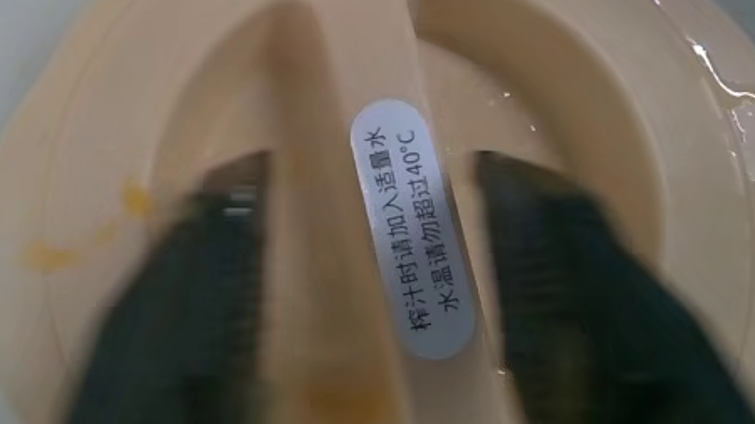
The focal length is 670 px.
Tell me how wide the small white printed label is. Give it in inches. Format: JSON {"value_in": 0.5}
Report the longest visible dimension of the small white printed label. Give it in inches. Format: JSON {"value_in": 1.5}
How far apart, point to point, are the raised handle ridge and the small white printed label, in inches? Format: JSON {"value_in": 1.2}
